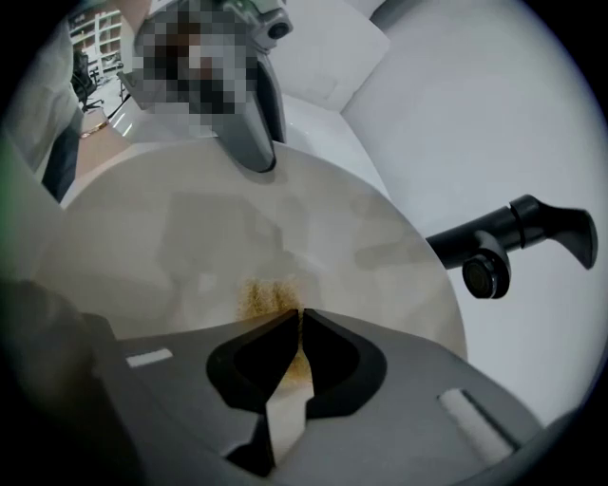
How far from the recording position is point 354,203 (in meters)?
0.143

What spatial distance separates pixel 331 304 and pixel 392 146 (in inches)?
11.48

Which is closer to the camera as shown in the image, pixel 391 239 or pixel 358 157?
pixel 391 239

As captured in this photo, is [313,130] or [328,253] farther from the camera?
[313,130]

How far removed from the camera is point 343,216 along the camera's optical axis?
0.496ft

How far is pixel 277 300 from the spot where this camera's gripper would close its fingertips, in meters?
0.025

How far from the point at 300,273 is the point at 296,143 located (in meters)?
0.192

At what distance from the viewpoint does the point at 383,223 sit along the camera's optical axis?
0.138 meters

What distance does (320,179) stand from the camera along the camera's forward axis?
13.5 cm

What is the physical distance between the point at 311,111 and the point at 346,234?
28.4 cm

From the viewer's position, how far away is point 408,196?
213 mm

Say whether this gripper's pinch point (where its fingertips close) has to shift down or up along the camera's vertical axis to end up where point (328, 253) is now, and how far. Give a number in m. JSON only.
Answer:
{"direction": "up", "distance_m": 0.038}

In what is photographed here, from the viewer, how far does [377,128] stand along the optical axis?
0.229 m

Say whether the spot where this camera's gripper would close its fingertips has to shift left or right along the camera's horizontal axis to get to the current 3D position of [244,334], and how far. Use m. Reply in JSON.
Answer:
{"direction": "left", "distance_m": 0.024}

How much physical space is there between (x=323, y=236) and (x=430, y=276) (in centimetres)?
12.0

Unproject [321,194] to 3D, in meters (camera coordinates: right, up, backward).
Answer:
(0.019, 0.049, -0.143)

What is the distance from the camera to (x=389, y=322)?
126mm

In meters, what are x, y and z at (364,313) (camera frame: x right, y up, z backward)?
(0.068, -0.081, -0.142)

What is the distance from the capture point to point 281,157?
0.386 feet

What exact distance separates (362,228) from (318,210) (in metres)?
0.052

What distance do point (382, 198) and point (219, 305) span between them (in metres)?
0.189

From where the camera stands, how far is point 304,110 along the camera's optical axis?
23.6 centimetres

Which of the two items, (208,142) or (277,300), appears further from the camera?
(277,300)

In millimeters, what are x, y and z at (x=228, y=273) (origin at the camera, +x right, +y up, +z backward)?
(-72, -32, -127)

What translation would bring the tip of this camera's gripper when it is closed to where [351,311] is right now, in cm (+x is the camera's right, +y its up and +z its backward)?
(6.1, -2.6, -3.9)

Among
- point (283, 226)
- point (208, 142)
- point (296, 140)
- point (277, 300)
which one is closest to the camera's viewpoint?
point (208, 142)

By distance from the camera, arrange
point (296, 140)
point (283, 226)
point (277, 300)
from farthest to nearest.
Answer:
point (296, 140), point (283, 226), point (277, 300)
